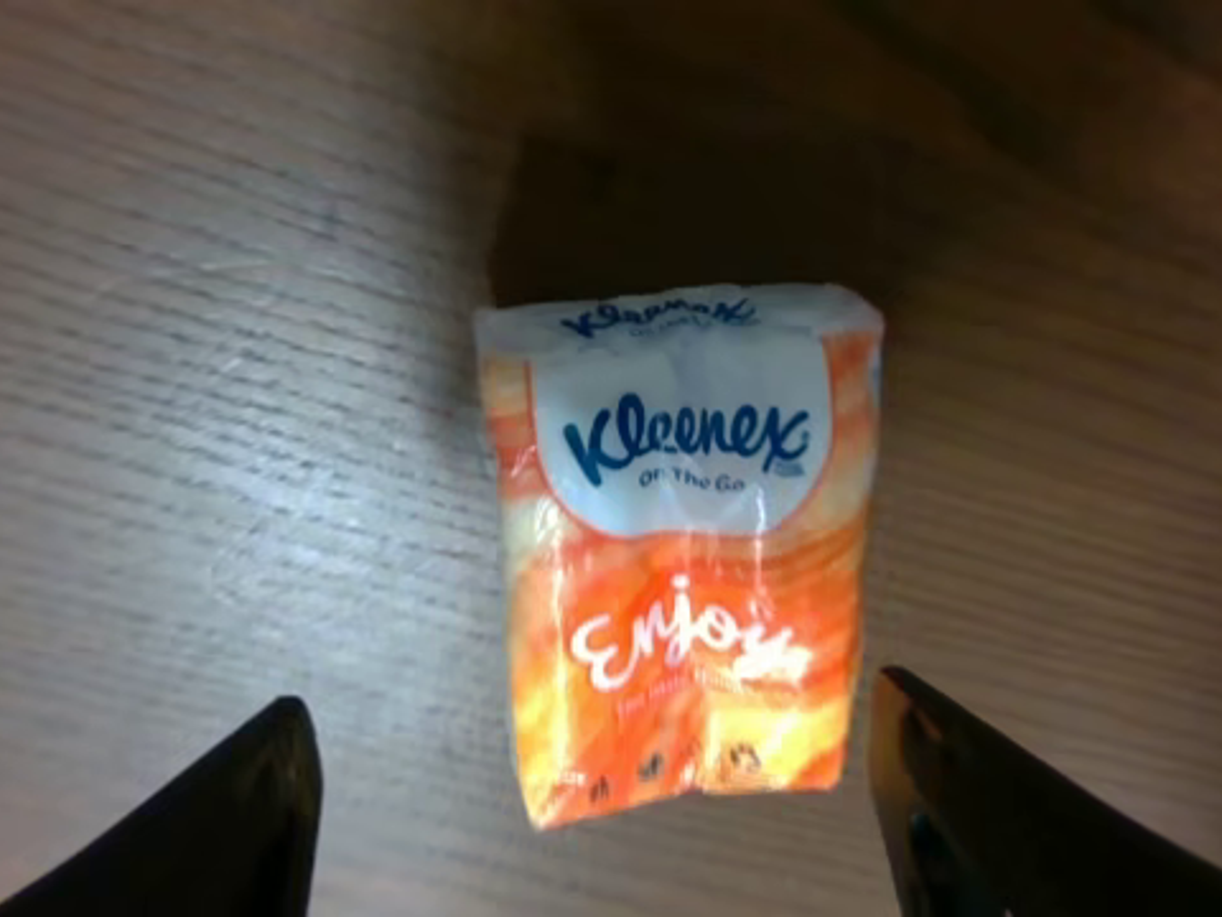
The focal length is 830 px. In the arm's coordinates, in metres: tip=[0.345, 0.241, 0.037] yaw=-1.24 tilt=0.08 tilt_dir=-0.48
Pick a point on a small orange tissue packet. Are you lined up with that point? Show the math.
Small orange tissue packet: at (683, 398)
Going straight down, the gripper lands at: (562, 676)
Error right in the image ≈ 0.014 m
Error up in the image ≈ 0.038 m
Image right, in the arm's axes = (cos(yaw), sin(yaw)) = (cos(-1.24), sin(-1.24)) = (0.325, -0.946)
Image up, in the arm's axes = (-sin(yaw), cos(yaw)) = (0.946, 0.325)
Move = error right × image right + error up × image up = 0.014 × (0.325, -0.946) + 0.038 × (0.946, 0.325) = (0.040, -0.001) m
New position = tip + move = (0.345, 0.241) + (0.040, -0.001) = (0.385, 0.240) m
Length of the move = √(0.040² + (-0.001)²) = 0.040 m
Lined up (within 0.02 m)? 0.040 ≥ 0.02, so no
